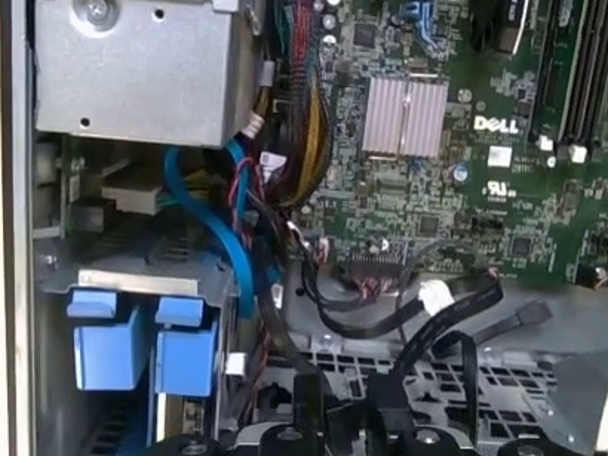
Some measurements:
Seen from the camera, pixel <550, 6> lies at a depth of 317 millimetres.
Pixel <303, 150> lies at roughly 263 millimetres from the camera.
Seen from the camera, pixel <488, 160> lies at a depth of 342 millimetres.
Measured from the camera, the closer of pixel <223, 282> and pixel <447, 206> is pixel <223, 282>.
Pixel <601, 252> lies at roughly 360 millimetres from the camera.
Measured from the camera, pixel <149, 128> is 191 millimetres away.
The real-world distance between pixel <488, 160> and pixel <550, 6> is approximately 90 millimetres.
